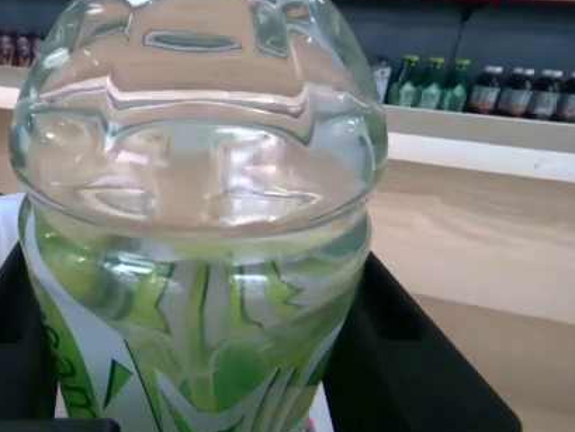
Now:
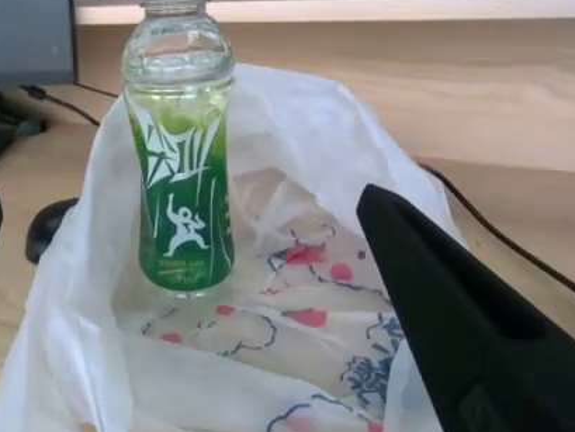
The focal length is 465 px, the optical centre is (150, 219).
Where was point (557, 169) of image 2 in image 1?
[445, 298]
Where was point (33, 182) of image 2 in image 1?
out of view
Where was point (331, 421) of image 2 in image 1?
out of view
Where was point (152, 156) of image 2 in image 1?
out of view
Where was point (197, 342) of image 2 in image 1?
out of view
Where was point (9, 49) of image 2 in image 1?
out of view
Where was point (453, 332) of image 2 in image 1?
on the gripper
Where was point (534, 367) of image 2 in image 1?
on the gripper
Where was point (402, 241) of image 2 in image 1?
on the gripper
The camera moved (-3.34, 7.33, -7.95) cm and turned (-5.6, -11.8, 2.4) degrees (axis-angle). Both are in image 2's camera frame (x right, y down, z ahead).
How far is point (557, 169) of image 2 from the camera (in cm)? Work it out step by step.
Same point in image 1: (445, 298)
Lens distortion: small
Corrected for the turn = (445, 298) rotated by (5.6, 11.8, -2.4) degrees = (600, 245)
Shift in y = 245 - 169 = 76 px
Pixels from centre = 245 - 219 = 26 px
Depth = (focal length * move down - pixels from centre * move ahead) / shift = (465 * 7.33 - 26 * (-7.95)) / 76 = (3408.45 - (-206.7)) / 76 = 3615.15 / 76 = 47.6 cm
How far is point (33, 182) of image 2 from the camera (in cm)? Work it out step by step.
Same point in image 1: out of view, so can't triangulate
Depth by eye: about 54.7 cm
